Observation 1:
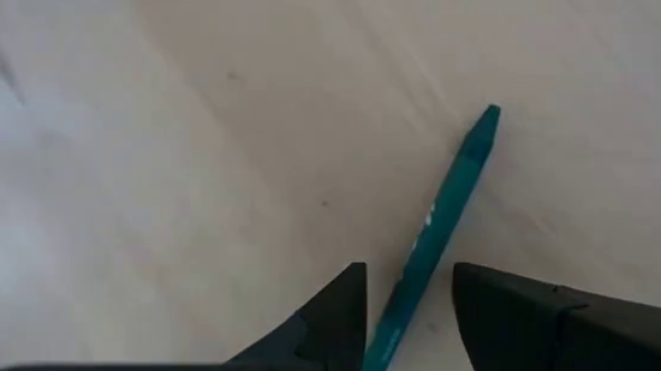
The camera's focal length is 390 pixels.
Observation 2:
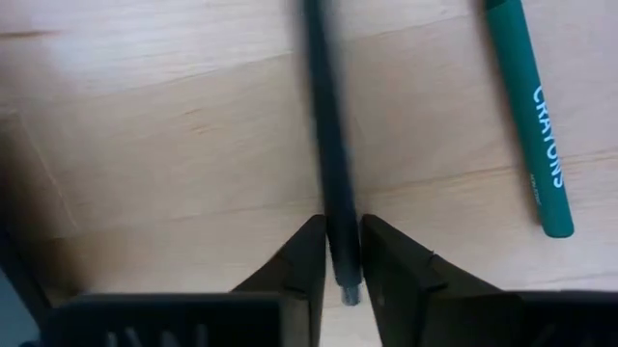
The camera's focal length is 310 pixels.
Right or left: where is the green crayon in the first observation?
right
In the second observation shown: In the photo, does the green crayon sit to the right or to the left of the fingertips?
right
